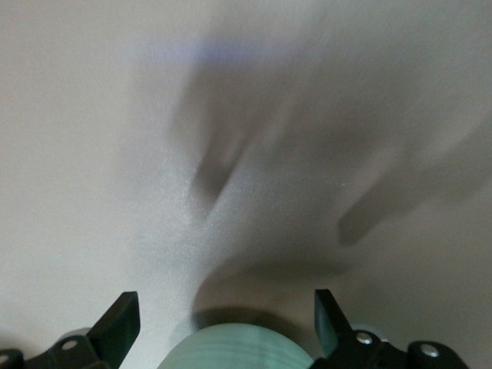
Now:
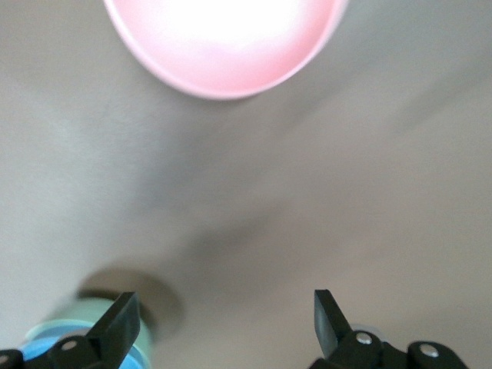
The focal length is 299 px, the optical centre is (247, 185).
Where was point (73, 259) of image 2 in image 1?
[172, 275]
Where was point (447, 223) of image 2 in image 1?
out of view
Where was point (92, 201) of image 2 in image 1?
[163, 155]
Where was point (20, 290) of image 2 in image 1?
hidden
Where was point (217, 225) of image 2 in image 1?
[435, 119]
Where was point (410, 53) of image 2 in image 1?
out of view
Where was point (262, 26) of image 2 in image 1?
out of view
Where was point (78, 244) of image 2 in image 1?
[171, 248]
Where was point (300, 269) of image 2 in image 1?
out of view
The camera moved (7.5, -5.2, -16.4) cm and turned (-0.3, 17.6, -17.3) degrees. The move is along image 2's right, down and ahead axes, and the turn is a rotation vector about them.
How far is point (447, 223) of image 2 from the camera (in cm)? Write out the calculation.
Same point in image 1: out of view, so can't triangulate
Depth by eye ≈ 29.6 cm
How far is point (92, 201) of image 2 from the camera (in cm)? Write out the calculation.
Same point in image 1: (163, 155)
Lens distortion: small
Without the rotation = (163, 155) rotated by (0.3, -17.6, 17.3) degrees = (68, 107)
Disparity in y = 107 − 201 = -94 px
Pixels from centre = 107 − 185 = -78 px
Depth = (focal length × move down − pixels from centre × move ahead) ÷ disparity = (299 × (-5.2) − (-78) × (-16.4)) ÷ (-94) = (-1554.8 − 1279.2) ÷ (-94) = -2834 ÷ (-94) = 30.1 cm
